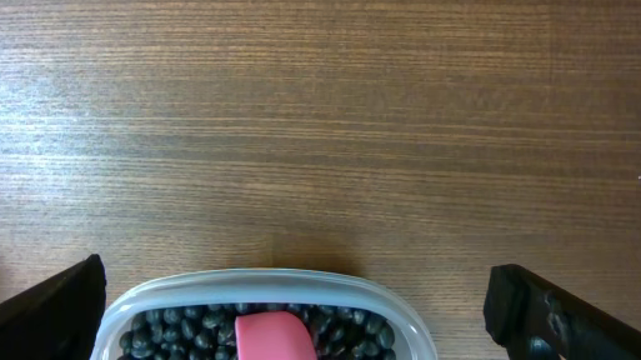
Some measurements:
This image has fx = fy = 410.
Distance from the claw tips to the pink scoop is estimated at 10.9 cm.
